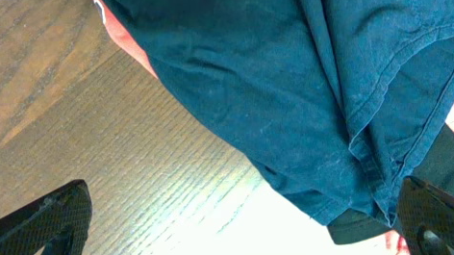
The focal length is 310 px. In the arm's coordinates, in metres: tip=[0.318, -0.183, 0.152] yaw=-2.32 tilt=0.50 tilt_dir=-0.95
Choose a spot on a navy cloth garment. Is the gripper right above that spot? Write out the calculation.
Navy cloth garment: pixel (312, 23)
Going straight down, the gripper lands at: (220, 144)
Error right in the image ≈ 0.060 m
Error up in the image ≈ 0.088 m
Image right, in the arm's axes = (cos(yaw), sin(yaw)) = (cos(-2.32), sin(-2.32)) = (-0.681, -0.732)
Image up, in the arm's axes = (-sin(yaw), cos(yaw)) = (0.732, -0.681)
Move = error right * image right + error up * image up = 0.060 * (-0.681, -0.732) + 0.088 * (0.732, -0.681) = (0.024, -0.104) m
Target = tip + move = (0.318, -0.183) + (0.024, -0.104) = (0.342, -0.287) m
Distance to move = sqrt(0.024^2 + (-0.104)^2) = 0.107 m
Lined up (within 0.02 m)? 0.107 >= 0.02, so no
